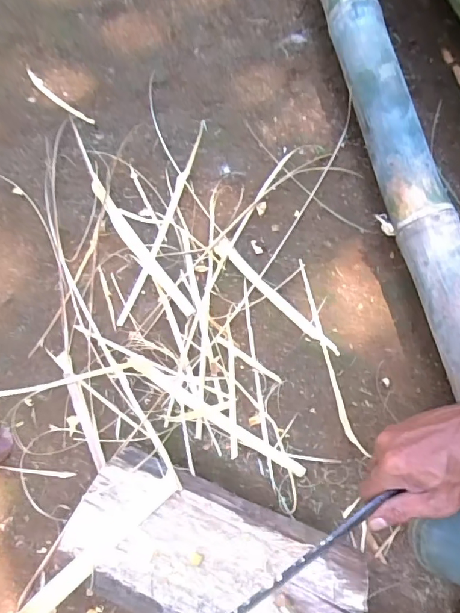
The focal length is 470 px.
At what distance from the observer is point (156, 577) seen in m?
0.419

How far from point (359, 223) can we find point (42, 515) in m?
0.579

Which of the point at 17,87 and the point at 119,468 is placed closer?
the point at 119,468

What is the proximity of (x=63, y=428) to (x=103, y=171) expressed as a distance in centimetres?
39.2

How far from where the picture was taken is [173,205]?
2.337ft

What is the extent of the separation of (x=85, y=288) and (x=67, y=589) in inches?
14.43

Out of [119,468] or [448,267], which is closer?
[119,468]

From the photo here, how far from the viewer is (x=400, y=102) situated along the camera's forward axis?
0.630 metres

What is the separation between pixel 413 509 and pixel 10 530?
0.459 meters

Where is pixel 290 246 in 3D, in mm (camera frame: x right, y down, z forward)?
(89, -88, 690)

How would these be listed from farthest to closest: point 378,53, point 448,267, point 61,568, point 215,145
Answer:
point 215,145, point 378,53, point 448,267, point 61,568

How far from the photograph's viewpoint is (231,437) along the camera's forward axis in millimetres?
578

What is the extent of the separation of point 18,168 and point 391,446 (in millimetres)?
678

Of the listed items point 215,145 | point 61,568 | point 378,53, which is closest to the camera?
point 61,568

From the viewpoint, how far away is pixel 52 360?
623 mm

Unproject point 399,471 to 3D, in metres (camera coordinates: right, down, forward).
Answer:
(0.128, 0.125, 0.355)

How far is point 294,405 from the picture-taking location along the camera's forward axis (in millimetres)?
601

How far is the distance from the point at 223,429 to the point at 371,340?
0.756ft

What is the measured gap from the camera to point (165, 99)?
2.676 ft

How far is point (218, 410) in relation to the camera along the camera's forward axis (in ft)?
1.935

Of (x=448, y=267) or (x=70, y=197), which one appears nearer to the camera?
(x=448, y=267)

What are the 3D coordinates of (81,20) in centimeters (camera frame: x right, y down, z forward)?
(-29.2, -56.3, 92.5)

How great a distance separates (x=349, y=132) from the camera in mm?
768
